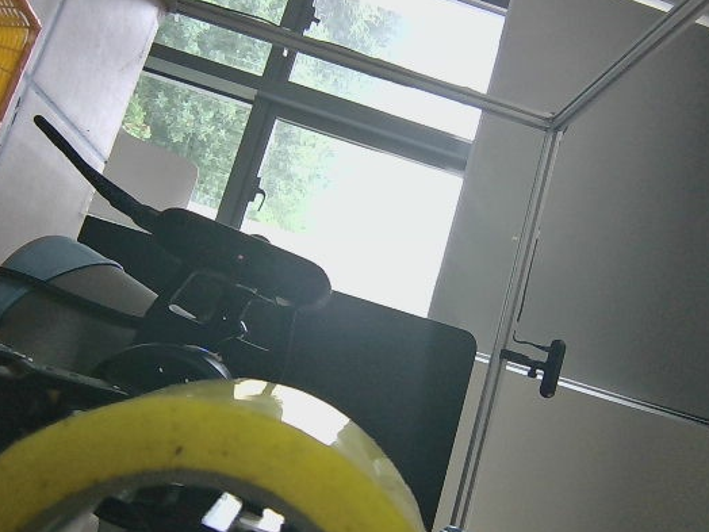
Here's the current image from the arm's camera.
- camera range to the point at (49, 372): 0.223 meters
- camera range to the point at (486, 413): 1.359 meters
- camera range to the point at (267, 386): 0.132 meters
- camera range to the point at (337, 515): 0.109 meters
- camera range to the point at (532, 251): 1.439 meters
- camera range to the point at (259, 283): 0.327 meters
